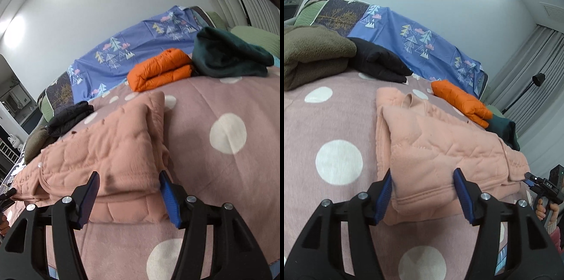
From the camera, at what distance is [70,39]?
3.233 ft

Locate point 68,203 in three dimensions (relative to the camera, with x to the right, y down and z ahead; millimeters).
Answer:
(-44, 40, 66)

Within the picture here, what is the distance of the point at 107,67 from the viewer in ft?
3.456

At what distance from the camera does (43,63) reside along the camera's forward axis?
1.159 meters

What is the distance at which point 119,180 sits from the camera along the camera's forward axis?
118mm

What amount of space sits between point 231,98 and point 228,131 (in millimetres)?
87

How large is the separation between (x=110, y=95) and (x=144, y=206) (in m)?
0.858

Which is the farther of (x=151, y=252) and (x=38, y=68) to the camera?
(x=38, y=68)

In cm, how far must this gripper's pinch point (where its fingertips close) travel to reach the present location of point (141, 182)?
2.2

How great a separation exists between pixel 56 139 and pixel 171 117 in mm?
623

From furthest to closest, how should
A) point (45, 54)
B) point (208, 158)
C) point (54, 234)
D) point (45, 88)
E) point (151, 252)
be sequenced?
1. point (45, 88)
2. point (45, 54)
3. point (208, 158)
4. point (151, 252)
5. point (54, 234)

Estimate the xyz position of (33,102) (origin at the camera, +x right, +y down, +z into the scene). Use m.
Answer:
(-3.295, -1.194, 3.034)

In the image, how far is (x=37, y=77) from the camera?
128.8cm

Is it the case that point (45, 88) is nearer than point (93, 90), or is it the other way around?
point (93, 90)

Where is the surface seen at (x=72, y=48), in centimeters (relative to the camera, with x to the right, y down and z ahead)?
(-71.3, -101.4, 105.9)

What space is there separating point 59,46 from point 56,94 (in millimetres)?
599

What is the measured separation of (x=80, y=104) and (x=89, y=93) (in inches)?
22.61

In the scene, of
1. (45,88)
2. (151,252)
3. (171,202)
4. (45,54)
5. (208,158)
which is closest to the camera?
(171,202)

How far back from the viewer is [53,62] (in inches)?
45.44

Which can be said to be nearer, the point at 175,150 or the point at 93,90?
the point at 175,150

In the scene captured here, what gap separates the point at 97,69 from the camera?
3.544ft

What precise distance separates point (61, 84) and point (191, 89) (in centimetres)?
146.5

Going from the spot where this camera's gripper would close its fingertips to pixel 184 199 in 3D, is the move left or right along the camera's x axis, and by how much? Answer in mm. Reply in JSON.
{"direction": "right", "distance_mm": 38}

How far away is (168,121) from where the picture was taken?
26.4cm

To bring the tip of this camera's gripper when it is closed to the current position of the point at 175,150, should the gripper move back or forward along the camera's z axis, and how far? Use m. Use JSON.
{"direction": "forward", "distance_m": 0.082}

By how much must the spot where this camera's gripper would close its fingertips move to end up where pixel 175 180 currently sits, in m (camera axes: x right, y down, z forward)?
(0.059, 0.020, 0.049)

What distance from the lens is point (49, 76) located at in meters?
1.275
